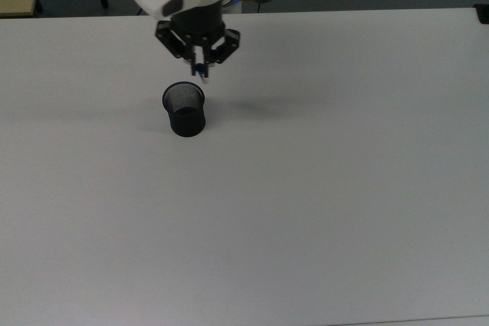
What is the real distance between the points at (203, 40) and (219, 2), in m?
0.075
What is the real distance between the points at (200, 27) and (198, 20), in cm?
1.3
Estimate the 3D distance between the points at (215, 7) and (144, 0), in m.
0.102
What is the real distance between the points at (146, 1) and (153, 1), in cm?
0.9
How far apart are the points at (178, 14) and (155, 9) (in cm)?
7.2
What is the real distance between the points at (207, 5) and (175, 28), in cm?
8.4
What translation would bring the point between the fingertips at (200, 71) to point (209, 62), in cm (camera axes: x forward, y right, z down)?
-4.3, 2.1, -0.6
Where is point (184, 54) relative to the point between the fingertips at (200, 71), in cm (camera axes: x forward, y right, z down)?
-4.7, -2.1, -1.8
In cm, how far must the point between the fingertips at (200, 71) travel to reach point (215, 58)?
5.5
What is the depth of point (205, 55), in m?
0.653
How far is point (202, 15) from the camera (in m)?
0.549
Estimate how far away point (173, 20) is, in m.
0.598
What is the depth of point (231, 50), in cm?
63.6
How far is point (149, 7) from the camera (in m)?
0.494
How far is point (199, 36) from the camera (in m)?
0.617
